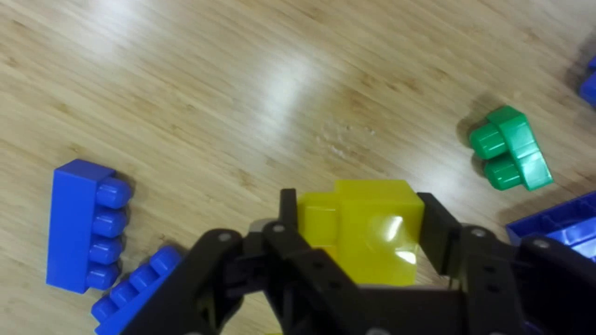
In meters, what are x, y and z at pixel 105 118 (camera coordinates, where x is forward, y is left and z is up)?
(0.307, 0.173, 0.045)

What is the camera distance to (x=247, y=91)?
0.290 meters

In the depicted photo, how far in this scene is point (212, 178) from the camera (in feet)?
1.049

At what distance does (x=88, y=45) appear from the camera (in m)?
0.286

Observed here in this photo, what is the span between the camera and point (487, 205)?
31.0cm

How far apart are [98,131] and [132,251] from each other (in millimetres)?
126

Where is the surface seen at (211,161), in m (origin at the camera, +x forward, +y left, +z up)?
(0.314, 0.080, 0.007)

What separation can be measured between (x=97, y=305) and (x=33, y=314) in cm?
12.3

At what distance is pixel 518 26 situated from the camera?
260 mm

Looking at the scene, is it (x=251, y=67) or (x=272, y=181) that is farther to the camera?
(x=272, y=181)

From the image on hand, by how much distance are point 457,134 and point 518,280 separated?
198mm

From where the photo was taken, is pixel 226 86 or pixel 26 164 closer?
pixel 226 86

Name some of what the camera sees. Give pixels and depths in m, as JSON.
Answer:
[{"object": "yellow brick", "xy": [375, 237], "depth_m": 0.151}]

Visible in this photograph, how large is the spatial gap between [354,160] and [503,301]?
0.225 metres

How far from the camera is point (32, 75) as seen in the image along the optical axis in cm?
29.7

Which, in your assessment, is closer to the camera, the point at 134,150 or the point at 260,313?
the point at 134,150

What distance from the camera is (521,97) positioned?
27.7 centimetres

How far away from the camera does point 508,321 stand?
2.92 inches
